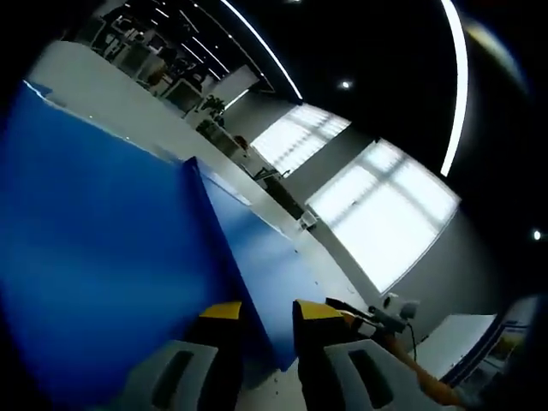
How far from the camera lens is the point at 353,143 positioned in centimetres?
280.6

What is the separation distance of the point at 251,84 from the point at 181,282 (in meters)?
6.694

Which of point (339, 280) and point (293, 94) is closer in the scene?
point (339, 280)

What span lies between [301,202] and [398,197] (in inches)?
60.58

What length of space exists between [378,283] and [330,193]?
1.521m

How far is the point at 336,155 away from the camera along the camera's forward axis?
2917 millimetres

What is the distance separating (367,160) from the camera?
2.532 meters

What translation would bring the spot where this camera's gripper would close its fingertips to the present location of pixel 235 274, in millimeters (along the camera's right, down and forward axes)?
(-26, -7, 7)

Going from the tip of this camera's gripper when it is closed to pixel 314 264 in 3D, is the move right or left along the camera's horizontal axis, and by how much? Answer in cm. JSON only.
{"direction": "right", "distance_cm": 15.4}

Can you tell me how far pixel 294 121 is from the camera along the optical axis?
4.034 m

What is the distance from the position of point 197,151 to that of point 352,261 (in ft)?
7.239

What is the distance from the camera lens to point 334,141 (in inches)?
120.44

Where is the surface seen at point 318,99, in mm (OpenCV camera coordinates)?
(1160, -2933, 3691)

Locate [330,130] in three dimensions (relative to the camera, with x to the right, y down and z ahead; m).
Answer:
(1.198, -1.782, 3.250)

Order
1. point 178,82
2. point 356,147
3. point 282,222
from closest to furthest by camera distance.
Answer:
point 282,222 < point 178,82 < point 356,147

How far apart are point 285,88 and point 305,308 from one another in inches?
233.41

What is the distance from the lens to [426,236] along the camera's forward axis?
1.632 metres

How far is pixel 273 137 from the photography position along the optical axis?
4.173 meters

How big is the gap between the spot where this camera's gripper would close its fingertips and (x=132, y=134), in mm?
254

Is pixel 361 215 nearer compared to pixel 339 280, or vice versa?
pixel 339 280

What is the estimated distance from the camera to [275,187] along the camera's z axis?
2.918 meters

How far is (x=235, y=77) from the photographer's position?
4529mm

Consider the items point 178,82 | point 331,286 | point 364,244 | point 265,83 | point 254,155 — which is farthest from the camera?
point 265,83

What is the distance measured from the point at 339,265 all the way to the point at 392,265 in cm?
70.7

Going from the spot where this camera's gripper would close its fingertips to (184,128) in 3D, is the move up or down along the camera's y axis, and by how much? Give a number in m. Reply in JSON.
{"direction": "up", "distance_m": 0.314}

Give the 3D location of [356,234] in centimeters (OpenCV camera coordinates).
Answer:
(112.4, 21.8, 222.1)
